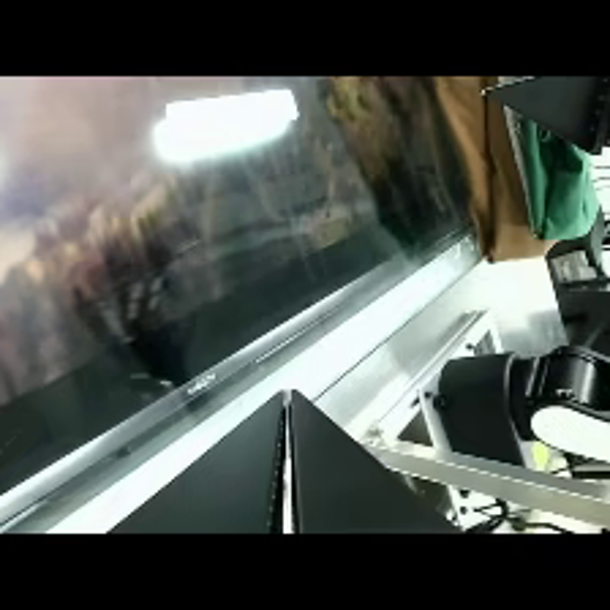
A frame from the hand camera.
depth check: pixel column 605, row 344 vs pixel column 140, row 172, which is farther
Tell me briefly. It would be pixel column 605, row 344.
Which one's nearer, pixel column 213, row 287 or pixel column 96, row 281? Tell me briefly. Pixel column 96, row 281 is in front.
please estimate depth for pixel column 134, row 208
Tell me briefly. It's 42.2 cm away.
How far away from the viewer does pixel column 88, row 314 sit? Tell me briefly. It's roughly 38.5 cm from the lens.
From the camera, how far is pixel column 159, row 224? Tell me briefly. Pixel column 159, row 224 sits about 43.7 cm away.
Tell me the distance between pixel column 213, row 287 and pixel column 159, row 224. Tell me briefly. I'd say 6.2 cm.
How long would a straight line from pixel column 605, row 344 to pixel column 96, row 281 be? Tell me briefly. Around 168.4 cm, point to point.
